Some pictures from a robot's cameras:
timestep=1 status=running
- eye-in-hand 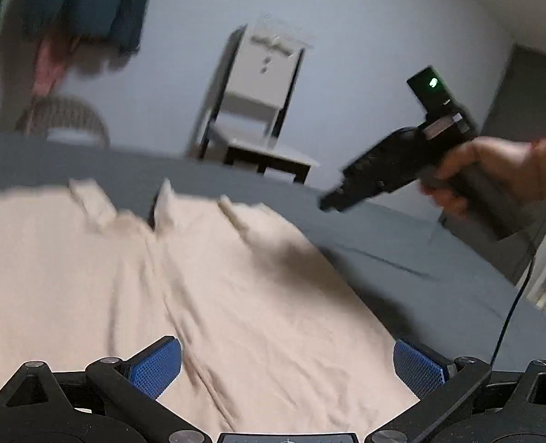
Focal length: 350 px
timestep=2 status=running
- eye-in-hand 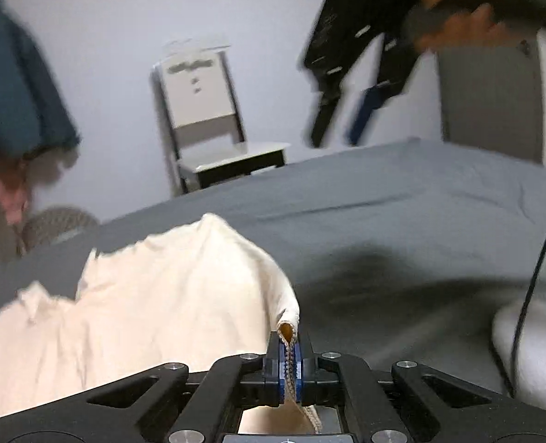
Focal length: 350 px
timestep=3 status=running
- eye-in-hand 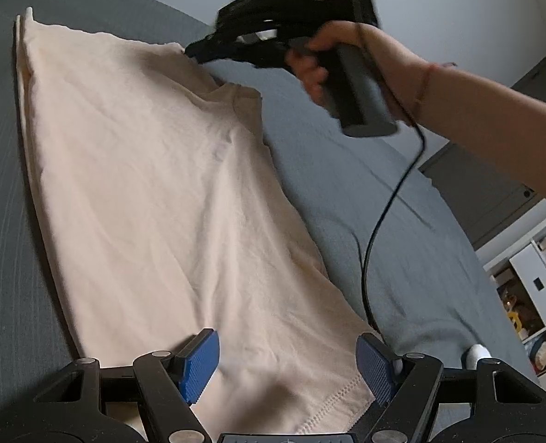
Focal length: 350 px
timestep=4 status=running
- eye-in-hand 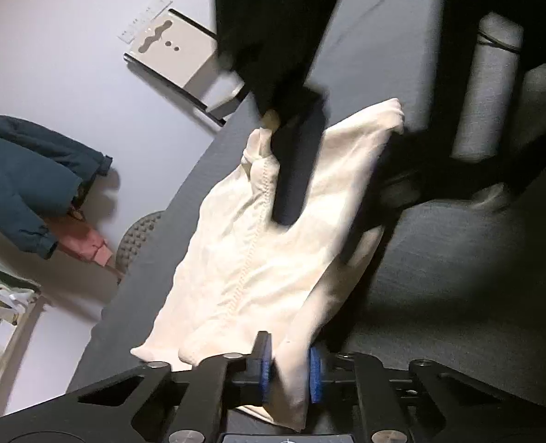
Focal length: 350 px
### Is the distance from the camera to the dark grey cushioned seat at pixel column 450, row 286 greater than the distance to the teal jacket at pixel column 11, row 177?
No

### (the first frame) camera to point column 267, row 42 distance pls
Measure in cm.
Approx. 158.0 centimeters

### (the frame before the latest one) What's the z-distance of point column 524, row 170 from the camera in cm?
Approx. 20.8 centimeters

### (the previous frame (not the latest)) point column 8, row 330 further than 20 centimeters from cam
No

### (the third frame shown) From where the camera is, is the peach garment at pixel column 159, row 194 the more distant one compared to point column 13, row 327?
Yes

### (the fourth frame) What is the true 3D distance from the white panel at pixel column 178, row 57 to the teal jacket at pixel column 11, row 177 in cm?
Approx. 89.8 centimeters

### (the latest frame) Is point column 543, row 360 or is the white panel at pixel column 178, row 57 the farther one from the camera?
The white panel at pixel column 178, row 57

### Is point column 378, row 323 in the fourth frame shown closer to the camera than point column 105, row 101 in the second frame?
Yes

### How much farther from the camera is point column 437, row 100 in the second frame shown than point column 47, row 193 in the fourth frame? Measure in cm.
158.7 centimeters

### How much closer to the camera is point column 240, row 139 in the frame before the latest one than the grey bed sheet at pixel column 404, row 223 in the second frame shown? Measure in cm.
18.0 centimeters

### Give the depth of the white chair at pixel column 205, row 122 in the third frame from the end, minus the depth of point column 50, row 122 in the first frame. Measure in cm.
42.8 centimeters

